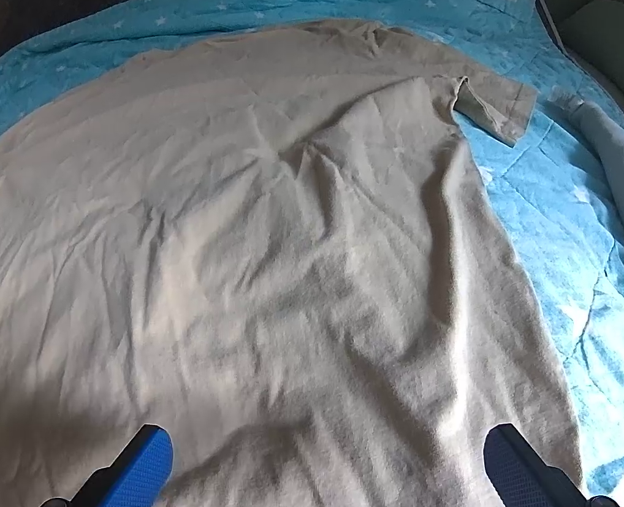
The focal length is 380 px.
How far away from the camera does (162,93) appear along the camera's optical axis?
0.340 m

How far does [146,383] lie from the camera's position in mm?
163

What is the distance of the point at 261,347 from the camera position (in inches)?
6.73

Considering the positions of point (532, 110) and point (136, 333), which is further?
point (532, 110)

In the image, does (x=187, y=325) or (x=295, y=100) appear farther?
(x=295, y=100)

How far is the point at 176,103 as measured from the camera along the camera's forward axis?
32.1 cm

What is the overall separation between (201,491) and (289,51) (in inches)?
15.77

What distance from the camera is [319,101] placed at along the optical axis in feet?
0.973

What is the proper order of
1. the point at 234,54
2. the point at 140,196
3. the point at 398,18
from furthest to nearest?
the point at 398,18, the point at 234,54, the point at 140,196

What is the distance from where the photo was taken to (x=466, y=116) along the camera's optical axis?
299 millimetres

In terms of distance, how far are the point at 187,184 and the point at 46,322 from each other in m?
0.128

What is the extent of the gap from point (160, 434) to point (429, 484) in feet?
0.343

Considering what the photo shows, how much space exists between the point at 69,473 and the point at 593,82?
2.916ft

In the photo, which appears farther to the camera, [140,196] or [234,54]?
[234,54]

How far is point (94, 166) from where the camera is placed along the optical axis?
269 millimetres

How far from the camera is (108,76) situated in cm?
42.4

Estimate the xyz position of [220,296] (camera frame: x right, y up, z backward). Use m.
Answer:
(-0.047, -0.021, -0.189)

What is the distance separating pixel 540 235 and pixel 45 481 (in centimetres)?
31.8

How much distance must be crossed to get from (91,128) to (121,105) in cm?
4.1

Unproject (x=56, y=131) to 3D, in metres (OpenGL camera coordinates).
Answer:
(-0.284, 0.151, -0.340)

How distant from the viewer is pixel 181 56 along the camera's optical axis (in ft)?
1.343

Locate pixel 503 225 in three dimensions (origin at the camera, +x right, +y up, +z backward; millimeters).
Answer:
(114, 21, -207)

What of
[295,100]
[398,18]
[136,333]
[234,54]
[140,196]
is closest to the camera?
[136,333]
